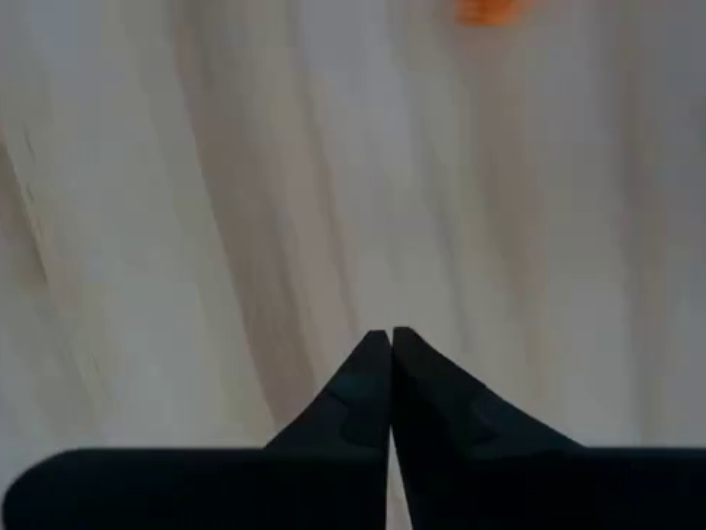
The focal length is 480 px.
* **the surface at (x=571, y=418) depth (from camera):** 6.6 in
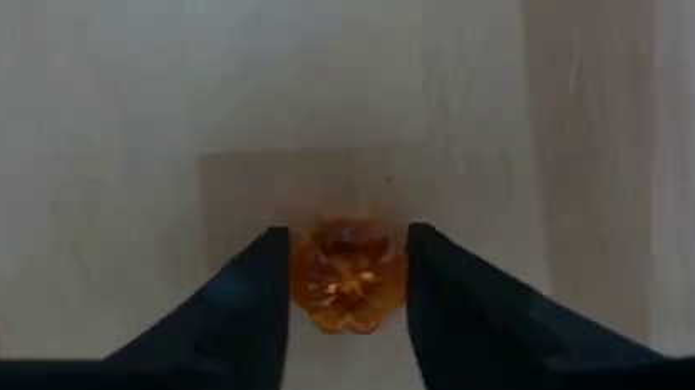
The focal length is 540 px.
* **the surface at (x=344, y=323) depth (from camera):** 4.3 in
